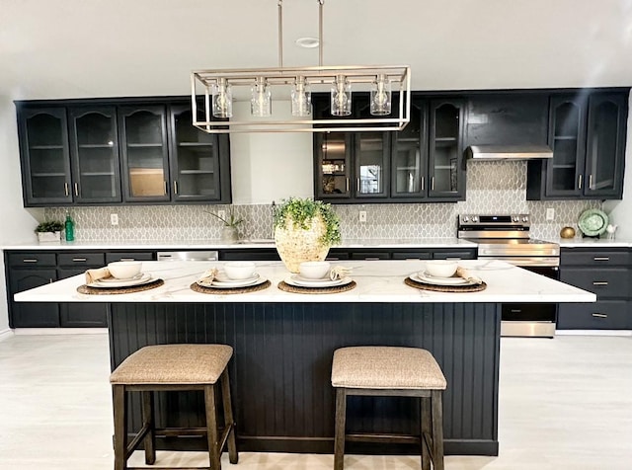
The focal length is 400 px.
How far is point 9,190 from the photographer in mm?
4090

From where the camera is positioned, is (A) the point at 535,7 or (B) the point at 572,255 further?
(B) the point at 572,255

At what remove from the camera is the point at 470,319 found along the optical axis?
1997mm

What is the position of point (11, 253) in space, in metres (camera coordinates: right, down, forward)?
(-3.05, 0.18, 4.00)

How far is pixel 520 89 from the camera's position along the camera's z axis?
12.9ft

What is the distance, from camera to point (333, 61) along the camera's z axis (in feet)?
10.3

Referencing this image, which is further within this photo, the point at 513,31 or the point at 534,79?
the point at 534,79

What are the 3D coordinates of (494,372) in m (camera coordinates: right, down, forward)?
(0.90, 0.69, 2.02)

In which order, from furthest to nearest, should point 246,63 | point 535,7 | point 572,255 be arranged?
point 572,255 > point 246,63 > point 535,7

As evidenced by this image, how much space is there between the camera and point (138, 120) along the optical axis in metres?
4.19

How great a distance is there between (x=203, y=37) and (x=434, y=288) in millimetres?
2187

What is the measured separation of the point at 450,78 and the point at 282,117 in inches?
69.3

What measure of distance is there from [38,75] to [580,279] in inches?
204

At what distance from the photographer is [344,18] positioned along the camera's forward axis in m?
2.39

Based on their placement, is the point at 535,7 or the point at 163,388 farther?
the point at 535,7

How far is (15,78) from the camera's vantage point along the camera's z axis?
3430 mm

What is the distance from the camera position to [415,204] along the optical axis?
4.43m

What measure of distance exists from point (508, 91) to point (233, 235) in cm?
317

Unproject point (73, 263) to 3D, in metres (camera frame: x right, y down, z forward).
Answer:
(-2.45, 0.28, 4.04)

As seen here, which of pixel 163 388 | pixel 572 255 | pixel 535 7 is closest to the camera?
pixel 163 388

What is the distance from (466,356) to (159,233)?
3.68 meters

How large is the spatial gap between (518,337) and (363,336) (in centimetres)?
254

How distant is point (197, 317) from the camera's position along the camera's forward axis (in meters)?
2.08
